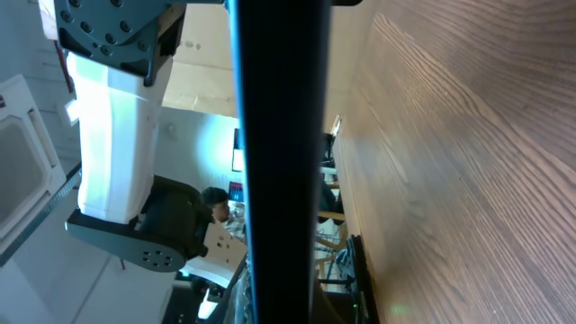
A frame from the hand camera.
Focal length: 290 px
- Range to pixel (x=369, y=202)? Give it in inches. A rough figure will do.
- Around 23 inches
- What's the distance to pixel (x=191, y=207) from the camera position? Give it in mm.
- Around 354 millimeters
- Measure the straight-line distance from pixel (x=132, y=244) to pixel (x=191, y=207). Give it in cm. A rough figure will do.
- Around 7 centimeters
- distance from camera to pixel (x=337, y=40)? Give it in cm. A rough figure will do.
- Around 79 centimeters
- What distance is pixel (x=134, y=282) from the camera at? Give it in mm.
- Around 4071 millimeters
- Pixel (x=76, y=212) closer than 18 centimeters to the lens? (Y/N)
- N
